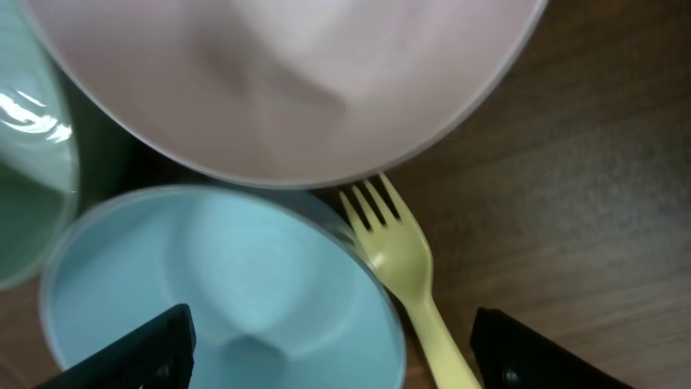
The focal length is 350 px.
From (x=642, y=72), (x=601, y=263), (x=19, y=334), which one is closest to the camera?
(x=642, y=72)

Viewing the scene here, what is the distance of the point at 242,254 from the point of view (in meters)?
0.157

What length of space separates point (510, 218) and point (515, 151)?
1.11 inches

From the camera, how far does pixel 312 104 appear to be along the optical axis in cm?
13.2

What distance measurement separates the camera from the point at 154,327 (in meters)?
0.075

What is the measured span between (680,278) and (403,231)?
12.1 cm

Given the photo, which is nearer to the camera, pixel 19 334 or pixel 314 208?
pixel 314 208

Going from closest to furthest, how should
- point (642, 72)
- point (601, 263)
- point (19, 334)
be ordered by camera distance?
point (642, 72), point (601, 263), point (19, 334)

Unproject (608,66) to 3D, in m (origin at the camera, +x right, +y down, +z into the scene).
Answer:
(0.093, -0.044, 0.121)

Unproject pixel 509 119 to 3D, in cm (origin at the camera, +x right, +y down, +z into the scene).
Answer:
(6.2, -2.7, 12.9)

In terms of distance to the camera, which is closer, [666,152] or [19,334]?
[666,152]

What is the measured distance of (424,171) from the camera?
0.454 ft

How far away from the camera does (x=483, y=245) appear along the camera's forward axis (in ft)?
0.486

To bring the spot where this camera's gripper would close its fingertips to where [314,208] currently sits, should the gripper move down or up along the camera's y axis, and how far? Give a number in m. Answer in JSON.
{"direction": "up", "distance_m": 0.029}

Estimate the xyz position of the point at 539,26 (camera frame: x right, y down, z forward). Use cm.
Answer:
(6.7, -5.7, 11.8)

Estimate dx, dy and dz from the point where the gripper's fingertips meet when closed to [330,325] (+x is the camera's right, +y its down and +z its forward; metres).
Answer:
(-0.005, 0.029, 0.073)

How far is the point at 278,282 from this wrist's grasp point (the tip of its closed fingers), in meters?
0.073

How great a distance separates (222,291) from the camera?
6.49 inches

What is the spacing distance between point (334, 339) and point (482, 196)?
0.097 m

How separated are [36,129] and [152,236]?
0.207 feet

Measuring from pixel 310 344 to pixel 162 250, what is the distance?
0.272 feet

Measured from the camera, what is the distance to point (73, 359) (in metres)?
0.129

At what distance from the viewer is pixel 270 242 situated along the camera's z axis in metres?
0.154

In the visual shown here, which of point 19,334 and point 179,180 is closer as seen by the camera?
point 179,180

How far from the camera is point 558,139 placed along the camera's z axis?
131 millimetres

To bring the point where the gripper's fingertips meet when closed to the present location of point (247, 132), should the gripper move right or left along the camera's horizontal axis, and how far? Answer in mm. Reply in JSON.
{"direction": "left", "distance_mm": 34}

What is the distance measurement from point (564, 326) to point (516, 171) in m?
0.082
